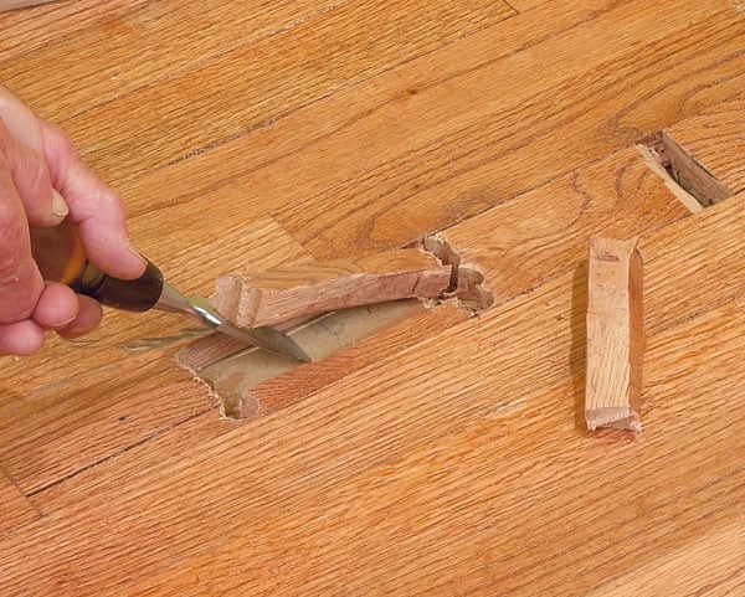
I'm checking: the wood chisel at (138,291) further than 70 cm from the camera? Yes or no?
Yes.

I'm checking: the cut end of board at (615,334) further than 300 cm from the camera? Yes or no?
No.

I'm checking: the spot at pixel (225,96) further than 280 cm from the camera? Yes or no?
No.

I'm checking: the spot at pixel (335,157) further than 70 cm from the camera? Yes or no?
Yes.

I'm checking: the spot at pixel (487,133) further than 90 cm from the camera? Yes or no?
Yes.

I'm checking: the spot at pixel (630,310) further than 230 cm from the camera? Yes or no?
No.

